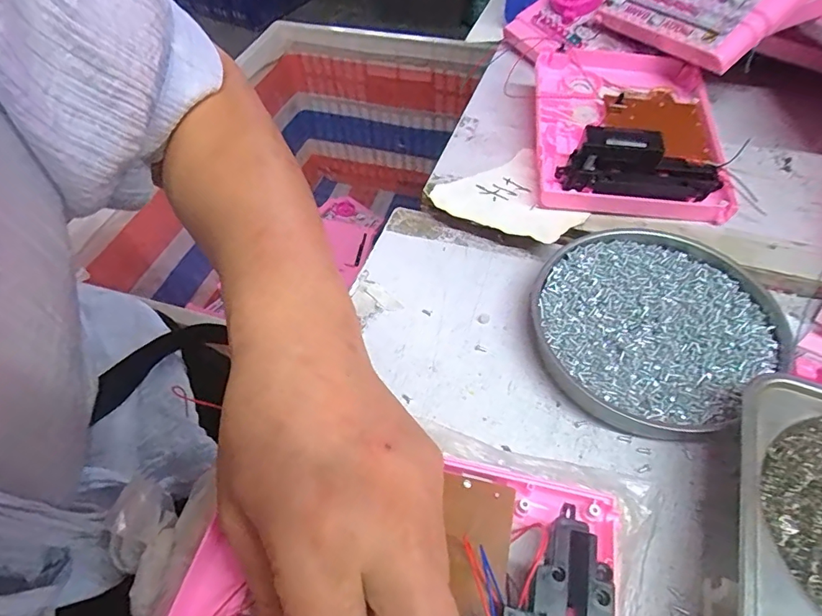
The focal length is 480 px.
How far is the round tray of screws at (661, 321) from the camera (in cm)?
28.9
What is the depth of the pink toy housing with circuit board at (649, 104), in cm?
36.3
